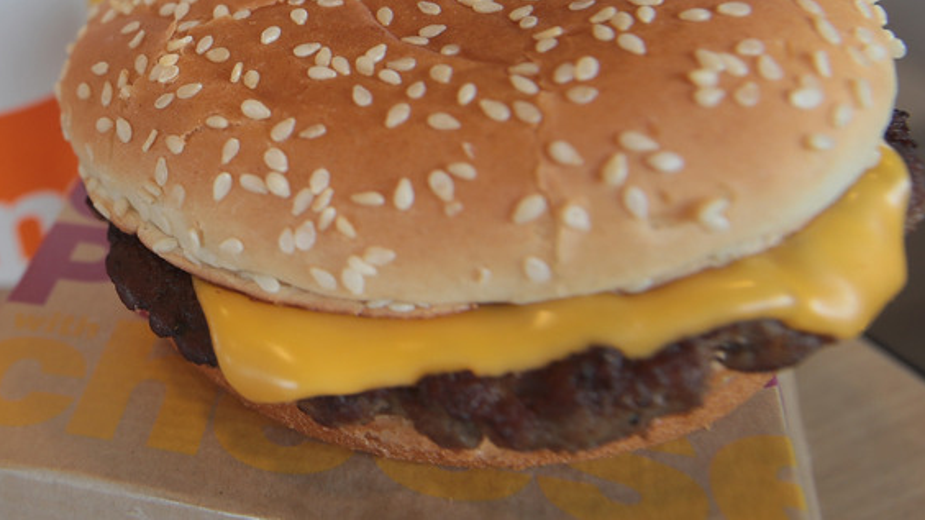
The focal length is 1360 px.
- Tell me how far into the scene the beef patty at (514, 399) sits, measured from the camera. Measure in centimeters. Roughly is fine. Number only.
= 16
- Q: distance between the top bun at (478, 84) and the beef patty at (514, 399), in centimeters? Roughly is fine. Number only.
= 4
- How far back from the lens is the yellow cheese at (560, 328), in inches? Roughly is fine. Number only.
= 6
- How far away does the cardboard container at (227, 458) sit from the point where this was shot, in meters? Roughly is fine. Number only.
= 0.18
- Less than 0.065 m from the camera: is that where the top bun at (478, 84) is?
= No
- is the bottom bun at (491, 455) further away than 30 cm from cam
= No
